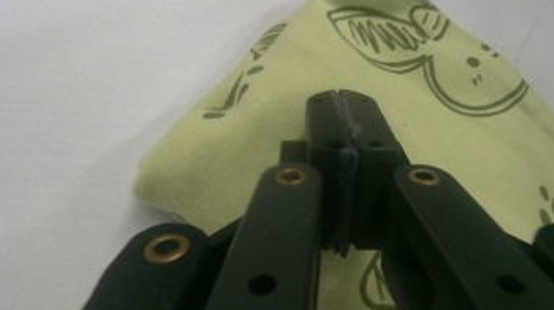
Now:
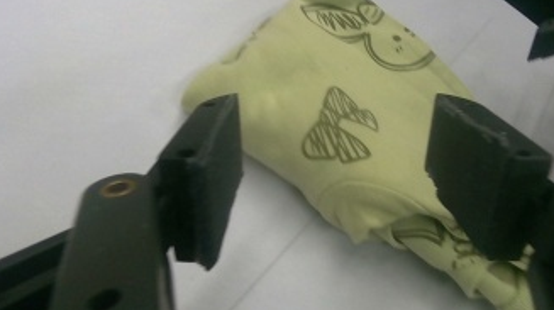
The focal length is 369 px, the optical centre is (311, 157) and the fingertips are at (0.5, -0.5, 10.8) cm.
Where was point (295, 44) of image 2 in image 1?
[323, 78]
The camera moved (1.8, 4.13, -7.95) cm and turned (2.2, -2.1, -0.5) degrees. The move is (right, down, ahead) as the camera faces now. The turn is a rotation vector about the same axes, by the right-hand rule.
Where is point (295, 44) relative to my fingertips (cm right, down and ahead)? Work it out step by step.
Match in image 1: (323, 78)
Lens distortion: small
Without the rotation = (323, 78) rotated by (-2.2, 2.1, 0.5) degrees = (337, 93)
Parallax in y = 93 - 44 = 49 px
Pixels from centre = 93 - 157 = -64 px
Depth = (focal length * move down - pixels from centre * move ahead) / parallax = (369 * 4.13 - (-64) * (-7.95)) / 49 = (1523.97 - 508.8) / 49 = 1015.17 / 49 = 20.7 cm
Right of the camera = (x - centre x) * depth / focal length = (295 - 311) * 20.7 / 369 = -0.9 cm
Down from the camera = (y - centre y) * depth / focal length = (44 - 157) * 20.7 / 369 = -6.3 cm
From the fingertips = (right, down, depth) - fingertips = (-0.9, -6.3, 20.7) - (0.5, -0.5, 10.8) = (-1.4, -5.8, 9.9) cm
Between the fingers? no
